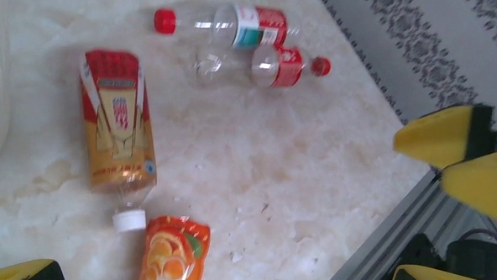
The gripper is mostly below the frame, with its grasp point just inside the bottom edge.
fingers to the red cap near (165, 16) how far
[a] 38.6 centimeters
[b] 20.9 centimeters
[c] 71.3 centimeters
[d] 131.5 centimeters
[a] 38.6 centimeters
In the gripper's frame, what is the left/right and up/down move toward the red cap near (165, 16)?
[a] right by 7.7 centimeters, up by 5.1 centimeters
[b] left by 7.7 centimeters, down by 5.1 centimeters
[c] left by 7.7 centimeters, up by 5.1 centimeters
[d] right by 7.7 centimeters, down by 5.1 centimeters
[c] left by 7.7 centimeters, up by 5.1 centimeters
